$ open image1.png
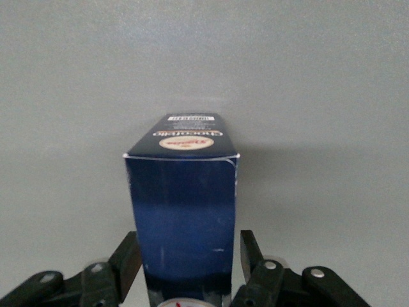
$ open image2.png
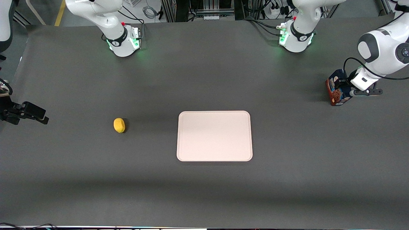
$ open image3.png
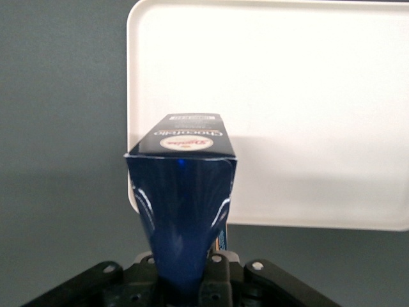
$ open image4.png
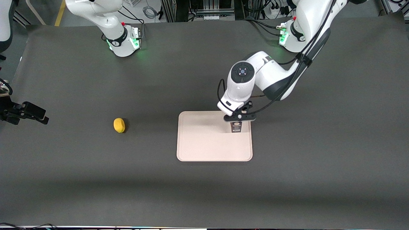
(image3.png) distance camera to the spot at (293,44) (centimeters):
26
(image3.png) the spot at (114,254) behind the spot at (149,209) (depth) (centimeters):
22
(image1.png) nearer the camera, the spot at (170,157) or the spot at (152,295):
spot at (170,157)
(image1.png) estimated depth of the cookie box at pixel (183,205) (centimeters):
10
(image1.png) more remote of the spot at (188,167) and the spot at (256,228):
spot at (256,228)
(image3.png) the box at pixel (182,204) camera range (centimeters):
8
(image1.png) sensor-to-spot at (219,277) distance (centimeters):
12
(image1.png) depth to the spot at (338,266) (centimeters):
25
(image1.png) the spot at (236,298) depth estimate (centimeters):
8
